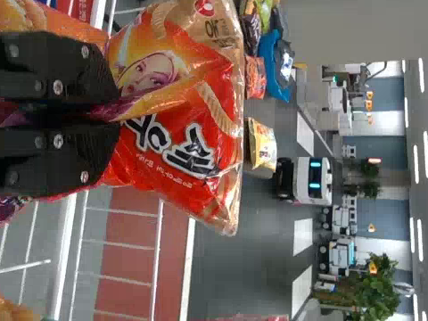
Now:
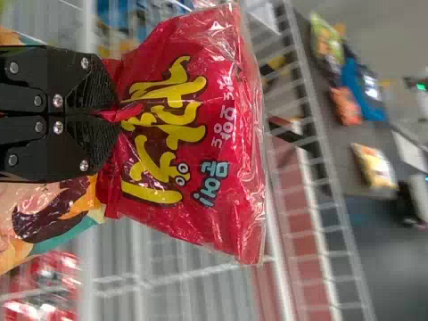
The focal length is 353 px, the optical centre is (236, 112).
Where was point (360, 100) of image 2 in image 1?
[270, 75]
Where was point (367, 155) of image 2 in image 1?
[258, 133]
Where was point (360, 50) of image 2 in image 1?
[286, 23]
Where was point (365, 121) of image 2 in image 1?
[268, 97]
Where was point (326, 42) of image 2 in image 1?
[256, 3]
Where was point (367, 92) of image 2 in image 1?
[282, 69]
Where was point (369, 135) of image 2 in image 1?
[268, 112]
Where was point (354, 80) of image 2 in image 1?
[270, 53]
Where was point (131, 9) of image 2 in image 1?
out of view
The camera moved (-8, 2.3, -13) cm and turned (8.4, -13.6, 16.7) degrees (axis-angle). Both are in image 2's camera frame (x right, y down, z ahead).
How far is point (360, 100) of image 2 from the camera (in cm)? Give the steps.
Match in image 1: (270, 75)
Lens distortion: small
Corrected for the turn = (270, 75) rotated by (-8.4, 13.6, -16.7) degrees = (351, 105)
Shift in x = 351 - 360 = -9 px, too small to triangulate
Estimated depth ≈ 154.8 cm
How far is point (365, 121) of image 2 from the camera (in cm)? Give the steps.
Match in image 1: (268, 97)
Lens distortion: small
Corrected for the turn = (268, 97) rotated by (-8.4, 13.6, -16.7) degrees = (357, 127)
Shift in x = 357 - 365 = -8 px, too small to triangulate
Estimated depth ≈ 160.8 cm
